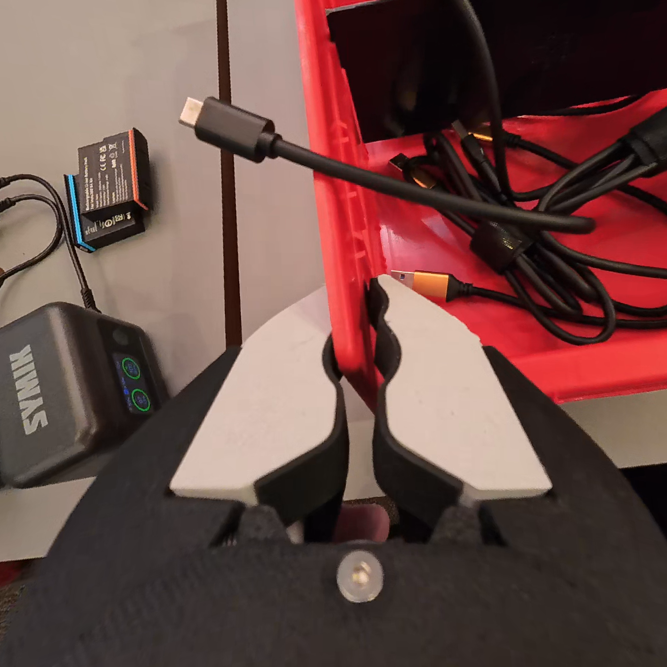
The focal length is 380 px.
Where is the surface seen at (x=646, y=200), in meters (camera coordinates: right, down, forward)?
(0.156, -0.066, 0.172)

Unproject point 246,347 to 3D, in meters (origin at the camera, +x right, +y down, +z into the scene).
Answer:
(-0.020, 0.003, 0.096)

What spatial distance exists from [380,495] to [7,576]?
42.93 inches

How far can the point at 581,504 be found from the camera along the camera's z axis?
5.9cm

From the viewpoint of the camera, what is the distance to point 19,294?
0.265 metres

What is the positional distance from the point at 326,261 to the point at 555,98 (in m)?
0.175

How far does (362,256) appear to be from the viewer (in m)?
0.124

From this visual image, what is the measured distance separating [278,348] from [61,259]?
24.2cm

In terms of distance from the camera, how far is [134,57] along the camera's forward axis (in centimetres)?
29.0

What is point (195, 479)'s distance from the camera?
6.8 centimetres

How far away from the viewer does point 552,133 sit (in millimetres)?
196

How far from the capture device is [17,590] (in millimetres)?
943

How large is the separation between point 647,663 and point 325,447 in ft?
0.161

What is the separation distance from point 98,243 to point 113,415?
0.434 feet

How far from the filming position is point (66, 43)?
0.307 meters

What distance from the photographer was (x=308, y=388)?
0.083 meters

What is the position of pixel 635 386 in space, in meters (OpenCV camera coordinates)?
(0.099, 0.017, 0.117)
